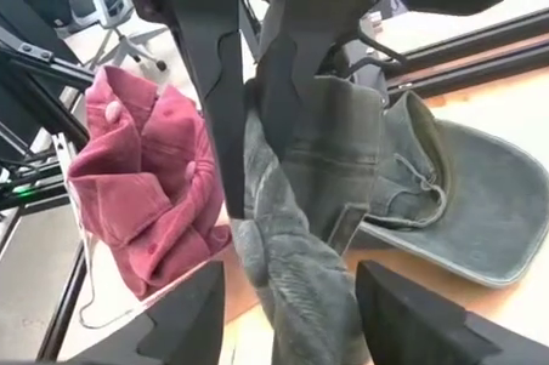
From the camera's view, which side of the gripper is the brim not on, left or right? -> left
Poking the brim so it moves away from the image's vertical centre line: left or right side? -> left
If you crop this photo from the top edge downward, is the brim the last of the two to be cut away, compared with the maroon hat? -> yes
If the photo were flipped horizontally, which side would the maroon hat be on, left or right? -> right
In standard image coordinates, is the x value of the maroon hat greater than half the image width? -> no
